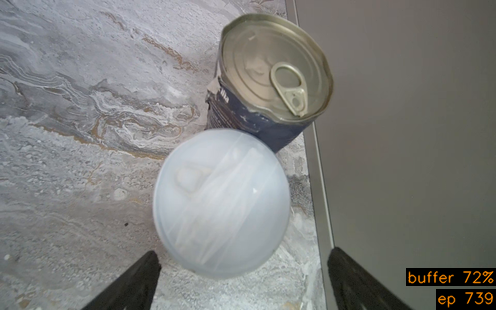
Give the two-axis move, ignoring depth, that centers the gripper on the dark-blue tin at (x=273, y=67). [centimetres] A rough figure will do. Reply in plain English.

The planar move that aligns the end effector with the dark-blue tin at (x=273, y=67) is 2 centimeters right and 9 centimeters up.

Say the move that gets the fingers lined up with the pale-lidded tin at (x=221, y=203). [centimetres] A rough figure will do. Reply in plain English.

The sideways and vertical offset from the gripper's axis to the pale-lidded tin at (x=221, y=203) is 1 centimeter left and 3 centimeters up.

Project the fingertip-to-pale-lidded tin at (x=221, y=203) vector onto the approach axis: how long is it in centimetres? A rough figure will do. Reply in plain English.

Depth-wise, along the approach, the pale-lidded tin at (x=221, y=203) lies in front of the fingers by 1 centimeter.

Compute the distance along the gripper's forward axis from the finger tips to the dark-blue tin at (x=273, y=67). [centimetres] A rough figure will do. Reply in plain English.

Counting only the direction the gripper points, the dark-blue tin at (x=273, y=67) is ahead of the jaw tips by 5 centimeters.

